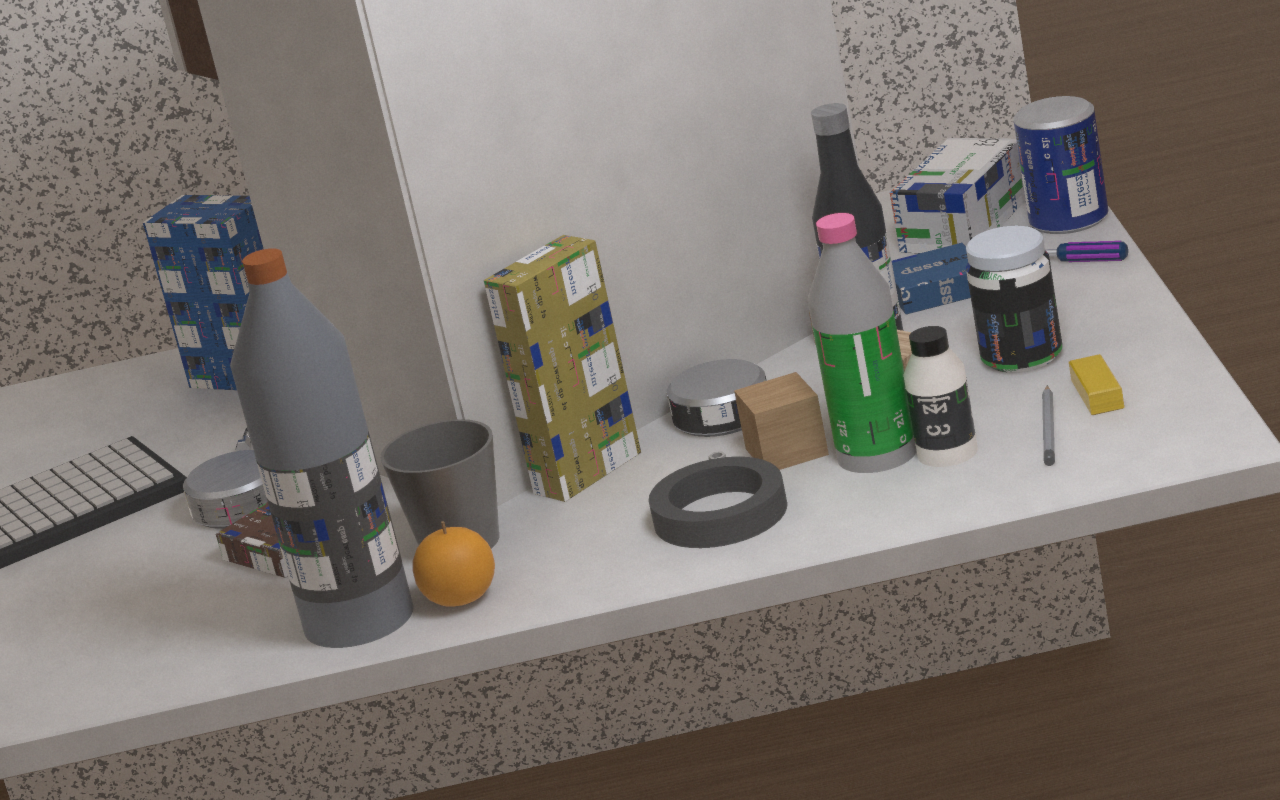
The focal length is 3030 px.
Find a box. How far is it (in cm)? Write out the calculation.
Location: (563, 366)
Edges: (537, 250), (591, 484)
Span in pixels = √((591 - 537)² + (484 - 250)²) = 240 px
Actual span ≈ 20.2 cm
Depth = focal length · actual span / span in pixels = 3030 · 20.2 / 240 = 255.0 cm
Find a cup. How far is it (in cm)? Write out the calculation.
Location: (445, 477)
Edges: (393, 489), (495, 482)
Span in pixels = √((495 - 393)² + (489 - 482)²) = 102 px
Actual span ≈ 8.1 cm
Depth = focal length · actual span / span in pixels = 3030 · 8.1 / 102 = 240.6 cm
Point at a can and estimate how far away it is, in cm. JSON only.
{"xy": [224, 489], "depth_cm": 255.1}
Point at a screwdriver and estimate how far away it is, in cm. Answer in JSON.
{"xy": [1090, 251], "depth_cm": 270.8}
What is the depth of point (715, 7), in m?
2.541
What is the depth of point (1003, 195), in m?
2.831
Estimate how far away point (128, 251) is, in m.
3.156
